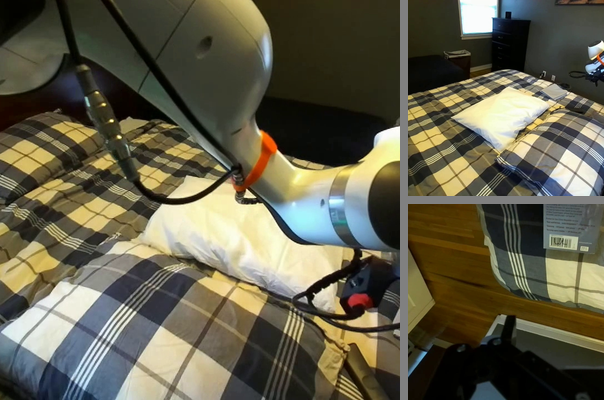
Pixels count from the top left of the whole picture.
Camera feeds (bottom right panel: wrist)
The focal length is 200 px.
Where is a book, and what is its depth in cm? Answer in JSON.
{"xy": [572, 230], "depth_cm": 39.5}
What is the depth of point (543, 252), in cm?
45.4
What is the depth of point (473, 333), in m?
2.658
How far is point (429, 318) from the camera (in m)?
2.771
